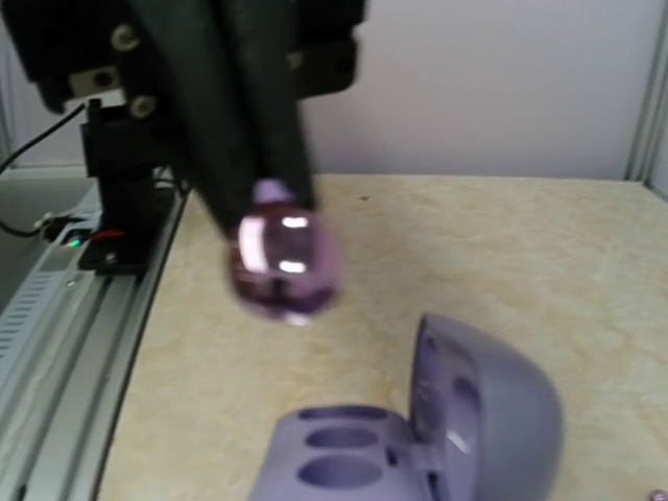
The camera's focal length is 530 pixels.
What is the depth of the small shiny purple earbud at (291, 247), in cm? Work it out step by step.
True size ≈ 1.8 cm
Opposite edges: (261, 314), (309, 210)
Size in pixels = √((309 - 261)² + (314 - 210)²) = 115 px
Distance from the camera = focal length · true size / size in pixels = 530 · 1.8 / 115 = 8.3 cm
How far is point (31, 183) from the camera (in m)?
0.687
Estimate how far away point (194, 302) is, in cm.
46.1
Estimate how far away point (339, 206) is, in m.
0.656
